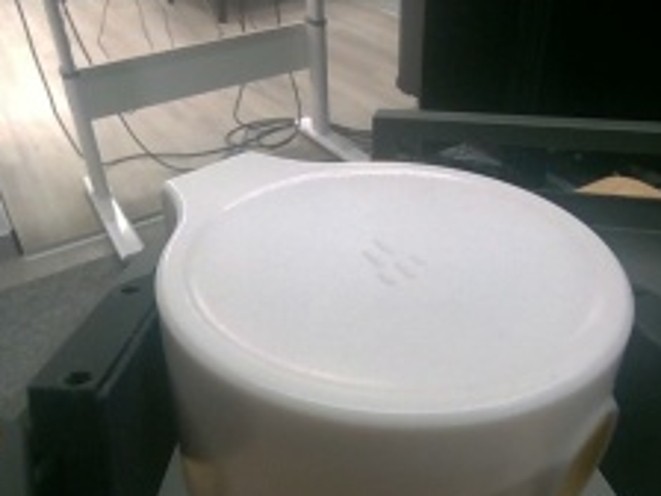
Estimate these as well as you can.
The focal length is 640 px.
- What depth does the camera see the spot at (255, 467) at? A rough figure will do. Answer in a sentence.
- The spot at (255, 467) appears at a camera distance of 7 cm.
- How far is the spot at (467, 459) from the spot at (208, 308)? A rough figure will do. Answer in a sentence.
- Measured point to point, the spot at (467, 459) and the spot at (208, 308) are 3 cm apart.
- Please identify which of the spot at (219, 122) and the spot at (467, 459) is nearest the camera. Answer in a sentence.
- Weighing the spot at (219, 122) against the spot at (467, 459) for camera distance, the nearer is the spot at (467, 459).
